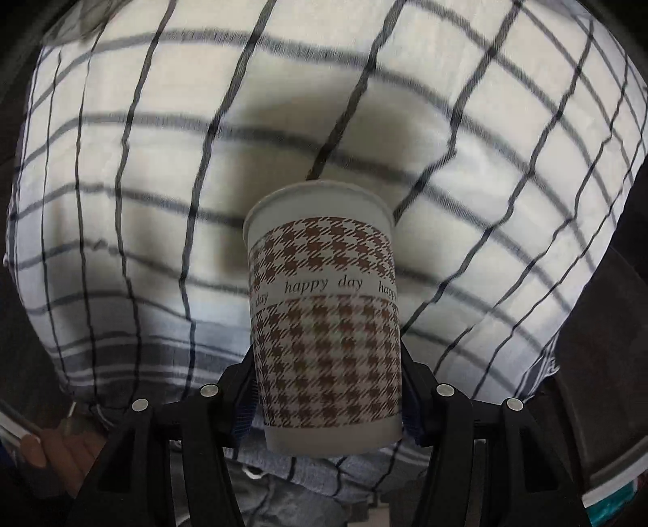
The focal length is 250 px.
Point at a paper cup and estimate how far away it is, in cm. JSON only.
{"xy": [318, 240], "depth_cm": 8.1}
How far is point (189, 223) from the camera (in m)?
0.13
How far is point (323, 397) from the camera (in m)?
0.07
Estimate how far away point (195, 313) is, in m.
0.17
